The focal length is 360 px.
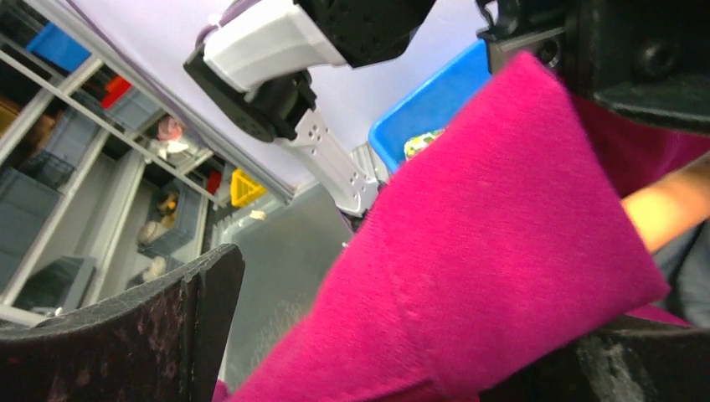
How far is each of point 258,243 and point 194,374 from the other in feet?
2.77

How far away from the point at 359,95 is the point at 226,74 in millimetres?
478

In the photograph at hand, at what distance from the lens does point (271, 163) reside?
0.89 m

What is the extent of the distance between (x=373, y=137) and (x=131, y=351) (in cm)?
63.2

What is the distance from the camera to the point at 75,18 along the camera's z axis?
1.866 feet

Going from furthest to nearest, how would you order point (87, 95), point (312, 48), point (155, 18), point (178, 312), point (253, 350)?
point (87, 95)
point (253, 350)
point (155, 18)
point (312, 48)
point (178, 312)

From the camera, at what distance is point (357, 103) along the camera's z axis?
0.81m

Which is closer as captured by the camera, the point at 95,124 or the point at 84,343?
the point at 84,343

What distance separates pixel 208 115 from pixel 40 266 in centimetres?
164.6

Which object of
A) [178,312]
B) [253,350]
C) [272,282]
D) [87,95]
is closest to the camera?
[178,312]

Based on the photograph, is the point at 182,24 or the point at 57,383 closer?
the point at 57,383

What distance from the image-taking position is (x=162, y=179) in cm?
278.1

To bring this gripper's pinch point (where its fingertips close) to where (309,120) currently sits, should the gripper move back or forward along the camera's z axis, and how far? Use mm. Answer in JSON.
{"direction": "forward", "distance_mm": 293}

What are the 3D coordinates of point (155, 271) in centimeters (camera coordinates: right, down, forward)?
(-129.5, 44.1, 232.0)

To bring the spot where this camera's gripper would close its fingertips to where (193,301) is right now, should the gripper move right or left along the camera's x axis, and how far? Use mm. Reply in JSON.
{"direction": "left", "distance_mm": 42}

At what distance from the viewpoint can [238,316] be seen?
82.1cm

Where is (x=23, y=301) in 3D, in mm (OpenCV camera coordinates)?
(-1487, 440, 1601)

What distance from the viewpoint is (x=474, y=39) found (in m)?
0.73

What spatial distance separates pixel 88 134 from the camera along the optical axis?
83.39 inches

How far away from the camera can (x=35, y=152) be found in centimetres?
186.4

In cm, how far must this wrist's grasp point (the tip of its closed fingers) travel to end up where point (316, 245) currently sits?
65.9

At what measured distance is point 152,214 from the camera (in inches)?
108.90

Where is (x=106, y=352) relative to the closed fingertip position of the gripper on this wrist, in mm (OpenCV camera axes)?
(-43, 10, -80)

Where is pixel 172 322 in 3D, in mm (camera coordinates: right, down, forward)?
(-48, 31, 93)

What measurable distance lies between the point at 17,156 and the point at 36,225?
410 mm

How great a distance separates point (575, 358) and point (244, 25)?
11.77 inches

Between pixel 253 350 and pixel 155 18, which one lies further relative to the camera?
pixel 253 350
